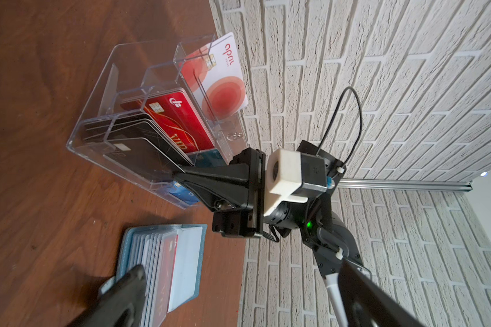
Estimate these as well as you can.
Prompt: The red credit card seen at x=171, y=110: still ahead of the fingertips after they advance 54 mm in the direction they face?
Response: Yes.

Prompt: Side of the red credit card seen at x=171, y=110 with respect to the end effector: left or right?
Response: Left.

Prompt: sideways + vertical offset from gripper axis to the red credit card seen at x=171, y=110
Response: Left by 61 mm, up by 47 mm.

